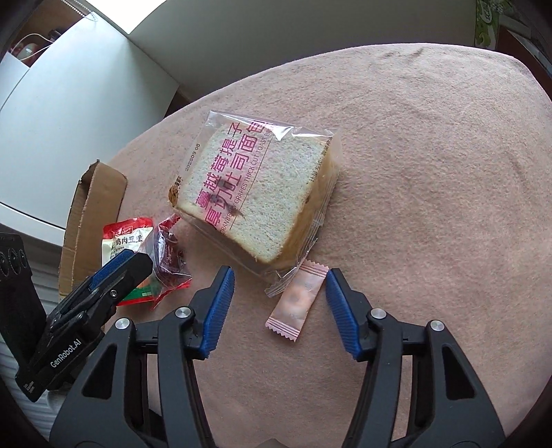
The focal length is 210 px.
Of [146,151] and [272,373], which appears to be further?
[146,151]

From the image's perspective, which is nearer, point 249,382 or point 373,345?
point 373,345

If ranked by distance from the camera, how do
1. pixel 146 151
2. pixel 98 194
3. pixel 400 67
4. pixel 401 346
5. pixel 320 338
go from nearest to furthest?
pixel 401 346
pixel 320 338
pixel 400 67
pixel 98 194
pixel 146 151

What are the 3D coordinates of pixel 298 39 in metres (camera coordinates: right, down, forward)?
(0.067, -0.541, 0.471)

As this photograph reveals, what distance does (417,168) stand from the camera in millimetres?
115

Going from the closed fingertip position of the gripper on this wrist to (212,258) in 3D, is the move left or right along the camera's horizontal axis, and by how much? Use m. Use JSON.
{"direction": "left", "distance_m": 0.052}

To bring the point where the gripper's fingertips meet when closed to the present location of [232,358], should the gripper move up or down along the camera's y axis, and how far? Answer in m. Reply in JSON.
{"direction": "down", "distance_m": 0.066}

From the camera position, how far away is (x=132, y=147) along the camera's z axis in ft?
1.02

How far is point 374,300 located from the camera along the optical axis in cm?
10.5

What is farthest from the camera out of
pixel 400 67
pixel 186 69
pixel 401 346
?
pixel 186 69

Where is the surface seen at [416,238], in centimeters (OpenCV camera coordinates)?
(8.2, 1.2, 10.5)

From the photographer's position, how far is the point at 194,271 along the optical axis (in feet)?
0.54

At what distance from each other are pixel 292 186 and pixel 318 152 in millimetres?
23

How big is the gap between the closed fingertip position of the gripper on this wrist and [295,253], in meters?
0.02

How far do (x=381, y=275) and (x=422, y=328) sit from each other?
47 mm

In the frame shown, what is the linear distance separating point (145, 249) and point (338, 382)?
0.581 feet

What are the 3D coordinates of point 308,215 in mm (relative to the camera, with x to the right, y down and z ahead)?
(17, -1, 114)

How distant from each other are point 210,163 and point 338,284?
0.11m

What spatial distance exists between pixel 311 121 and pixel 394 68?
0.11 meters

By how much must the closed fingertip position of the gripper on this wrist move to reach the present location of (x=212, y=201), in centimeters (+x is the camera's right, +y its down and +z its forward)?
(-4.3, -4.7, 0.4)

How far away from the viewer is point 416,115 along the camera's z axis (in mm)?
123

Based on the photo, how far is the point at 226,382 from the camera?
0.402ft

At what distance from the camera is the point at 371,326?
0.227 feet

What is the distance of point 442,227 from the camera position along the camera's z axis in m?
0.10

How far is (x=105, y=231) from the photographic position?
190 millimetres

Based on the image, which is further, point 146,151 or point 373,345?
point 146,151

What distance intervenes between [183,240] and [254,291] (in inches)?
3.45
